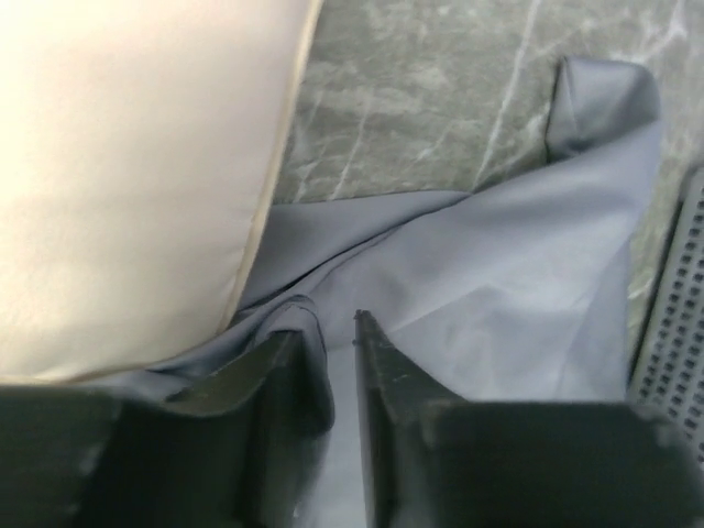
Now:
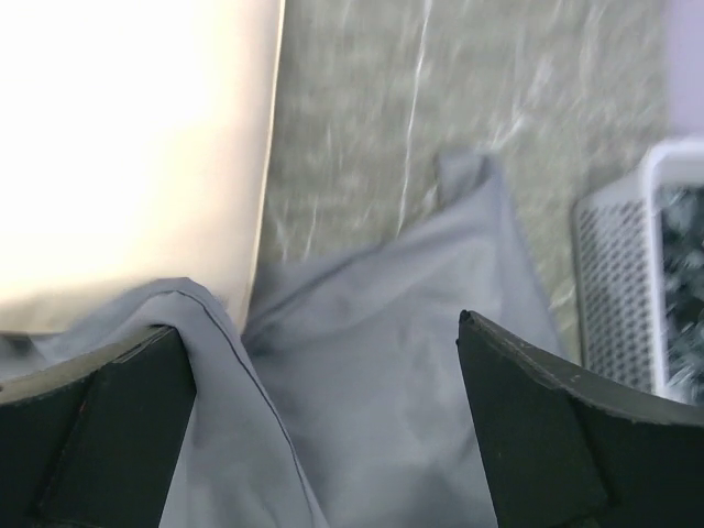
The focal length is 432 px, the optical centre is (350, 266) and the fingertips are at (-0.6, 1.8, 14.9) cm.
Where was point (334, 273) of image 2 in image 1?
[383, 234]
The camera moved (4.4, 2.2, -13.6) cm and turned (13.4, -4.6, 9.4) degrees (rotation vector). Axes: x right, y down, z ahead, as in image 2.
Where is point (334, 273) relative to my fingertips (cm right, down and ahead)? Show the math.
In image 1: (383, 234)
Lens distortion: small
Corrected for the turn = (383, 234) rotated by (-13.4, 4.6, -9.4) degrees = (421, 327)
Disparity in x = 421 - 334 = 87 px
Pixels from centre = 421 - 350 = 71 px
Depth = (focal length * move right - pixels from centre * move ahead) / disparity = (432 * 4.4 - 71 * (-13.6)) / 87 = (1900.8 - (-965.6)) / 87 = 2866.4 / 87 = 32.9 cm
Right of the camera = (x - centre x) * depth / focal length = (334 - 350) * 32.9 / 432 = -1.2 cm
Down from the camera = (y - centre y) * depth / focal length = (273 - 266) * 32.9 / 432 = 0.5 cm
Offset = (right, down, depth) - fingertips = (-1.2, 0.5, 32.9) - (-0.6, 1.8, 14.9) = (-0.6, -1.3, 18.0) cm
Between the fingers? no
